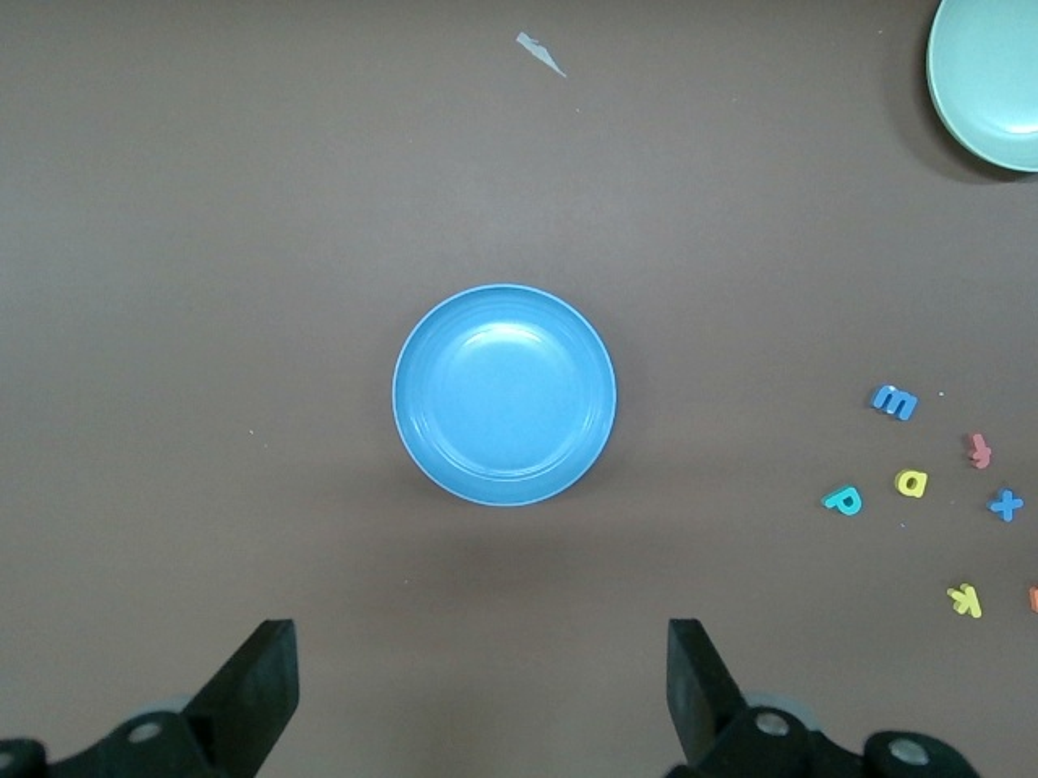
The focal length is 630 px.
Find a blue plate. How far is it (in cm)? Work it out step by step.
Location: (503, 381)
Endpoints: (393, 395), (615, 395)
Size in pixels = 615 - 393 = 222 px
Actual size ≈ 19.7 cm
Depth = focal length * actual size / size in pixels = 630 * 19.7 / 222 = 55.9 cm
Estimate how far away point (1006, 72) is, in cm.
54.1
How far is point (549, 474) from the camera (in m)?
0.575
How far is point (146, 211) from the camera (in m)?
0.564
